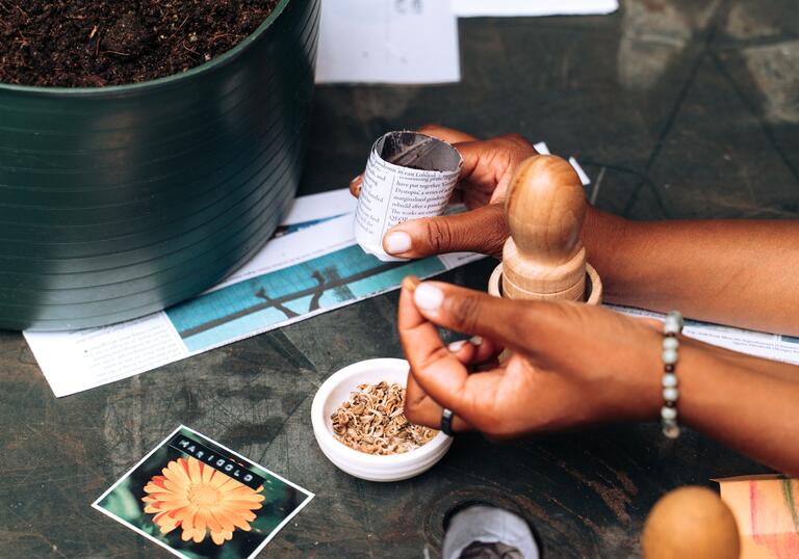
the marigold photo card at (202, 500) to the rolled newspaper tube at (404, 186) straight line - 0.203 metres.
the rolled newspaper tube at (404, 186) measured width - 0.051 metres.
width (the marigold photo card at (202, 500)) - 0.065 metres.
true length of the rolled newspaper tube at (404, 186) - 0.073 metres.
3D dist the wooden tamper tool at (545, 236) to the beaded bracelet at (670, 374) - 0.090 metres.
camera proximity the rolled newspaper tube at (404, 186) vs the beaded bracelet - The beaded bracelet.
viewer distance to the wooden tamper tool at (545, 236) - 0.701 metres.
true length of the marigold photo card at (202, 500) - 0.108 metres.
